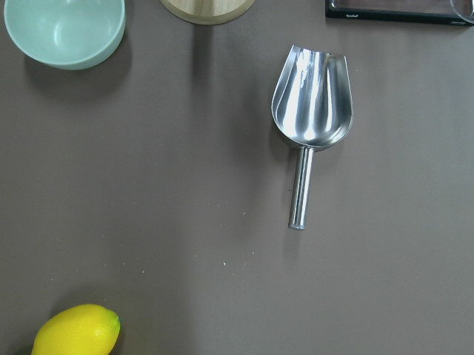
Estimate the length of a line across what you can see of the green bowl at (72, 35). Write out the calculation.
Actual size ≈ 12.3 cm
Edges: (9, 34), (122, 34)
Apparent size = 122 − 9 = 113 px
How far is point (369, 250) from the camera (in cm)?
42.5
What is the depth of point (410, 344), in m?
0.412
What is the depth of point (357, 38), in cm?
46.1
